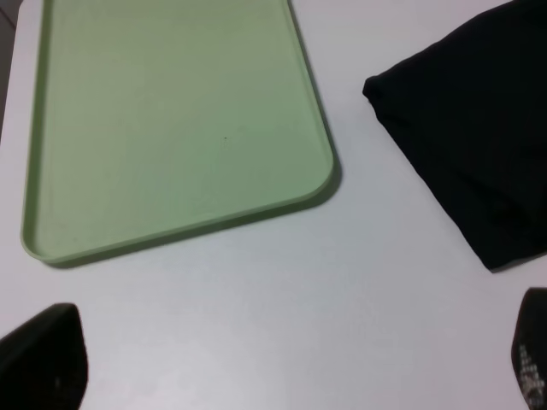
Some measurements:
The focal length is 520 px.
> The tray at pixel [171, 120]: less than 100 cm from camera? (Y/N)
Y
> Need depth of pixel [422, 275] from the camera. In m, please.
0.369 m.
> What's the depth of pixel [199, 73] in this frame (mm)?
Pixel [199, 73] sits about 501 mm away.
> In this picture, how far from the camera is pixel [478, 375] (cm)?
33.0 cm or so.
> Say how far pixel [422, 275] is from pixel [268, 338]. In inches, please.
Just about 4.6 in.
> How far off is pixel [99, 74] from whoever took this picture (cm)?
I'd say 52.3 cm.
